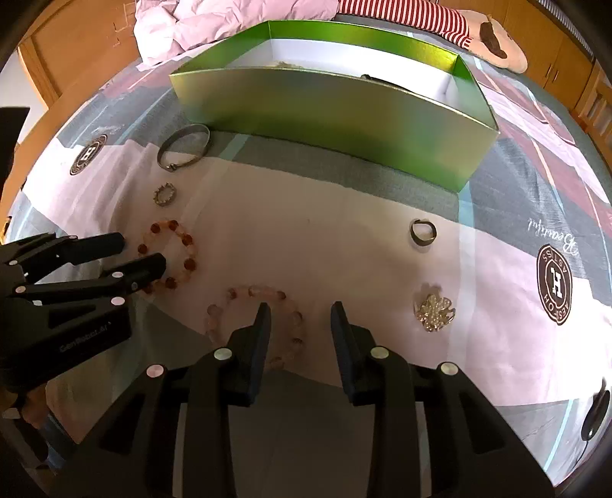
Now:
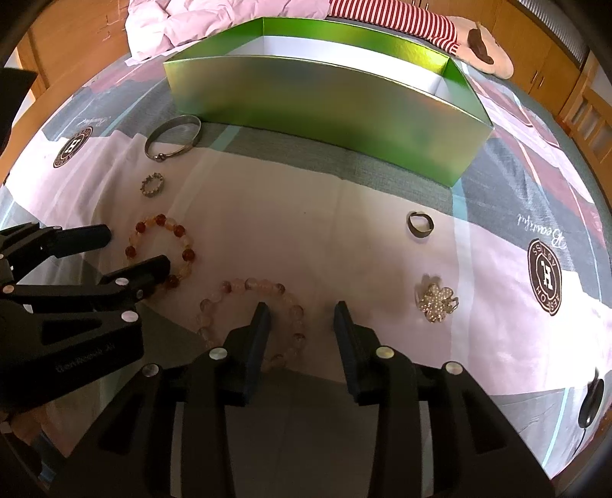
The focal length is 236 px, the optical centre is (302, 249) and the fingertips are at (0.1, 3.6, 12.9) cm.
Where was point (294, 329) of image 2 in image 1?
[293, 334]
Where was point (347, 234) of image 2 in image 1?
[349, 242]
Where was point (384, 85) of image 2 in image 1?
[389, 93]
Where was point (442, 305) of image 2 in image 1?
[438, 316]
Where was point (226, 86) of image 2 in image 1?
[233, 96]
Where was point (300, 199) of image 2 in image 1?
[303, 208]
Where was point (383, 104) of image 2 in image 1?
[388, 112]
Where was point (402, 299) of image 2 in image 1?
[401, 308]
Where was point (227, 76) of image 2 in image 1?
[233, 87]
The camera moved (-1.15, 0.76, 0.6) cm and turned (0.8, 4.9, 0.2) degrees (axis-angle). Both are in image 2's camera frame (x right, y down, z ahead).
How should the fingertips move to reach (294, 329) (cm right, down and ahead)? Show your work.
Same point in image 1: (293, 334)
Lens distortion: small
Without the rotation = (293, 334) rotated by (-0.8, -4.9, -0.2) degrees = (273, 338)
Disparity in x = 273 − 294 = -21 px
Pixels from centre = 273 − 302 = -29 px
Depth = (focal length × move right − pixels from centre × move ahead) / disparity = (236 × (-1.15) − (-29) × 0.6) / (-21) = (-271.4 − (-17.4)) / (-21) = -254 / (-21) = 12.1 cm
Right of the camera ≈ -0.4 cm
Down from the camera ≈ 4.3 cm
From the fingertips = (right, down, depth) − fingertips = (-0.4, 4.3, 12.1) − (0.1, 3.6, 12.9) = (-0.5, 0.7, -0.8) cm
Is that point where the fingertips would close? yes
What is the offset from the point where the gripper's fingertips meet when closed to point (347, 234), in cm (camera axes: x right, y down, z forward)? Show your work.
Same point in image 1: (349, 242)
Lens distortion: small
Without the rotation = (349, 242) rotated by (-0.8, -4.9, -0.2) degrees = (328, 245)
Disparity in x = 328 − 347 = -19 px
Pixels from centre = 328 − 302 = 26 px
Depth = (focal length × move right − pixels from centre × move ahead) / disparity = (236 × (-1.15) − 26 × 0.6) / (-19) = (-271.4 − 15.6) / (-19) = -287 / (-19) = 15.1 cm
Right of the camera = (x − centre x) × depth / focal length = (347 − 302) × 15.1 / 236 = 2.9 cm
Down from the camera = (y − centre y) × depth / focal length = (234 − 249) × 15.1 / 236 = -1.0 cm
From the fingertips = (right, down, depth) − fingertips = (2.9, -1.0, 15.1) − (0.1, 3.6, 12.9) = (2.8, -4.6, 2.2) cm
Is that point where the fingertips would close? no
